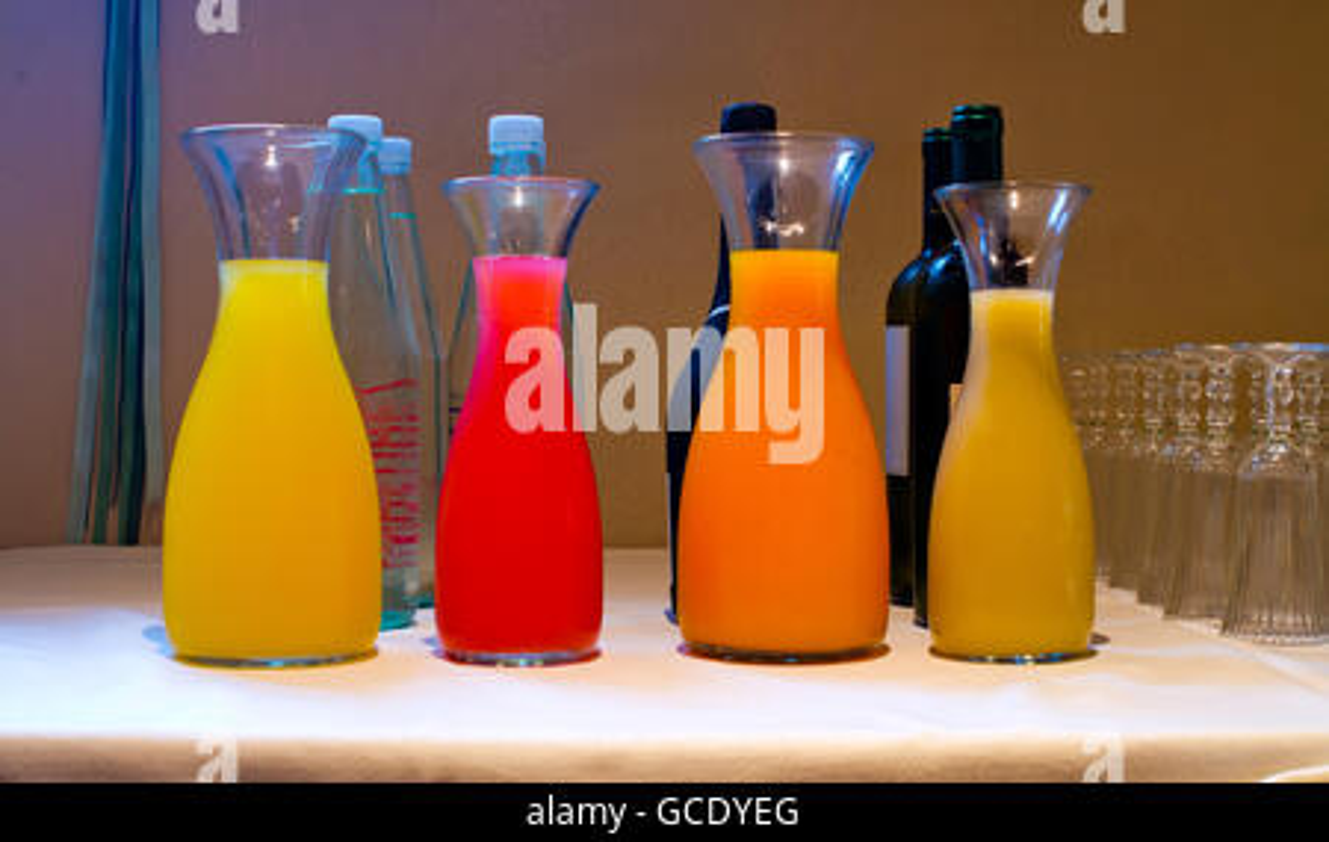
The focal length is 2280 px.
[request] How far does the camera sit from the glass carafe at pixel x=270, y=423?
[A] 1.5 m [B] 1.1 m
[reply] B
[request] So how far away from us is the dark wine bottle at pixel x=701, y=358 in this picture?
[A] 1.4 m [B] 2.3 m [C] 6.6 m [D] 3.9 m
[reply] A
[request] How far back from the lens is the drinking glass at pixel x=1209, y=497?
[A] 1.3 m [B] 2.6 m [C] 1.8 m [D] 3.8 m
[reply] A
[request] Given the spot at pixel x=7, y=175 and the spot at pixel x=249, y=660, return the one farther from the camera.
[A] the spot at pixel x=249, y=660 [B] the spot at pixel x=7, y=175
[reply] B
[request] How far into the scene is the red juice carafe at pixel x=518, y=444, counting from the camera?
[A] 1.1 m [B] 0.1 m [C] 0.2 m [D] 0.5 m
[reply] A
